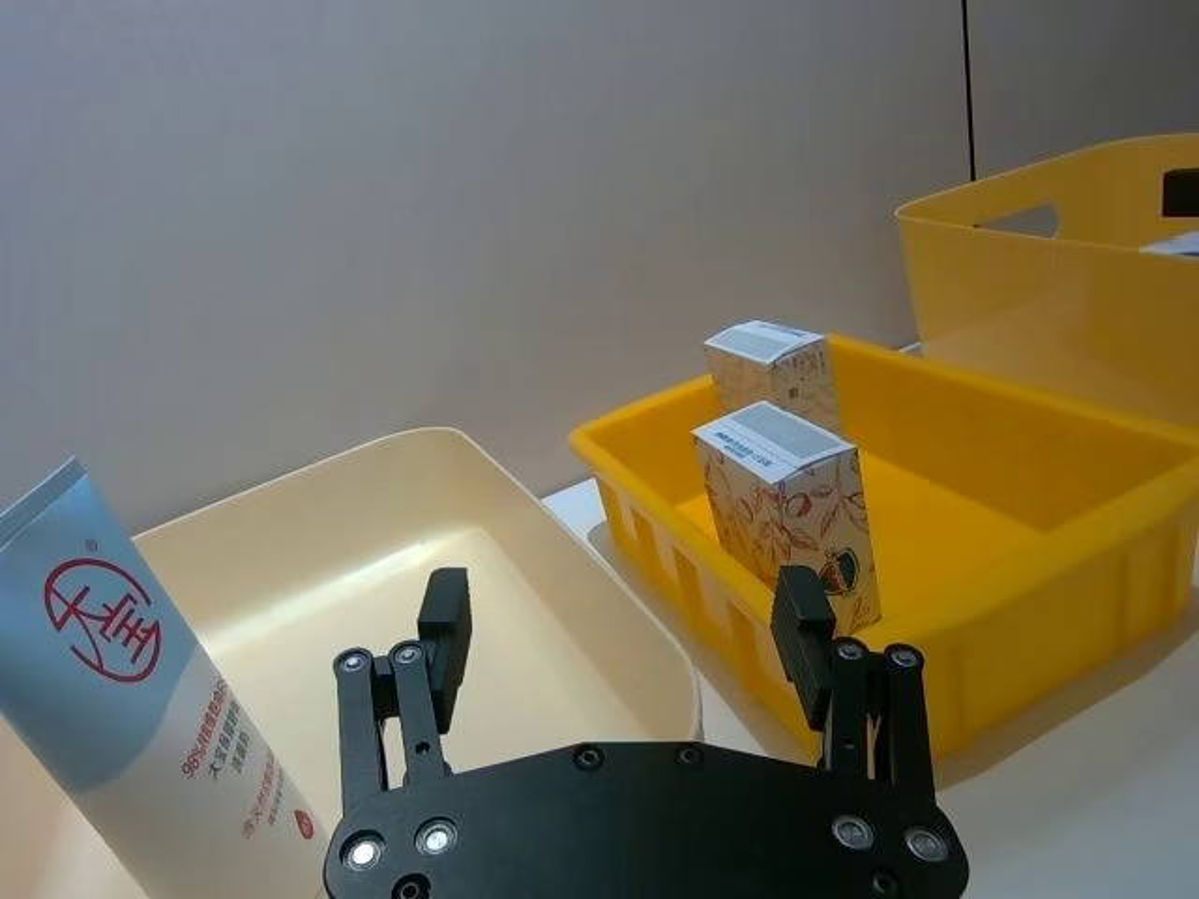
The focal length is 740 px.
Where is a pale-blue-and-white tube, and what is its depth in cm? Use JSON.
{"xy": [115, 693], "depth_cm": 19.0}
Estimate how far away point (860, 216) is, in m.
0.543
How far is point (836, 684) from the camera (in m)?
0.150
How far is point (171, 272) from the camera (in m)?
0.396
